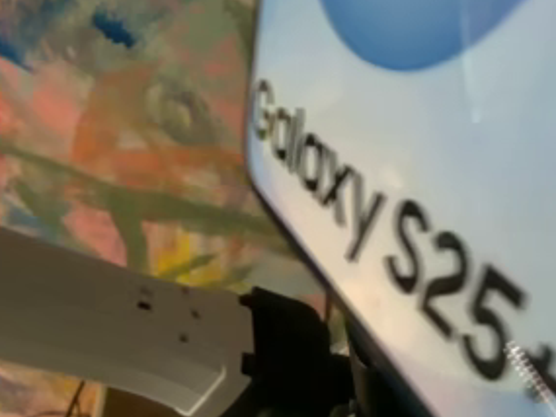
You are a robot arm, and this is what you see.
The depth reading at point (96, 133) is 102 cm.
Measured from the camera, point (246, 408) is 37 cm away.
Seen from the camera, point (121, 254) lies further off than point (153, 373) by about 88 cm.
